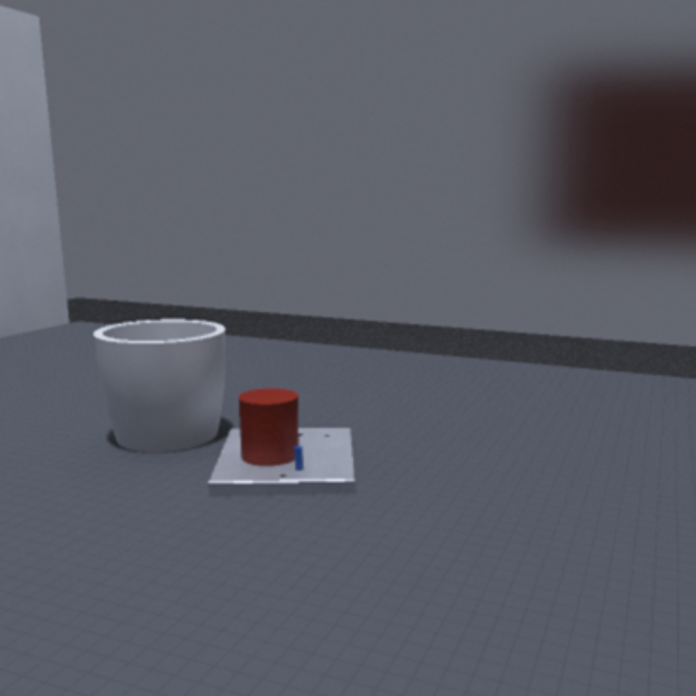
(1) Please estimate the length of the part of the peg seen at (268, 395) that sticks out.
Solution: Roughly 4 centimeters
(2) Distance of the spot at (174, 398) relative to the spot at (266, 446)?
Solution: Roughly 8 centimeters
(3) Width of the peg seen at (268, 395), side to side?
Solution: Roughly 3 centimeters
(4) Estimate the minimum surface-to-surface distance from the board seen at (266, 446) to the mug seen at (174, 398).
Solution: Roughly 1 centimeter
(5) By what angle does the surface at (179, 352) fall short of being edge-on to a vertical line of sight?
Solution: Roughly 1°
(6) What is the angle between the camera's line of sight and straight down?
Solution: Roughly 78°
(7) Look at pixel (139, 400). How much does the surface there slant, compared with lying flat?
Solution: Roughly 84°
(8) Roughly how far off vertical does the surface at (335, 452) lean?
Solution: Roughly 90°
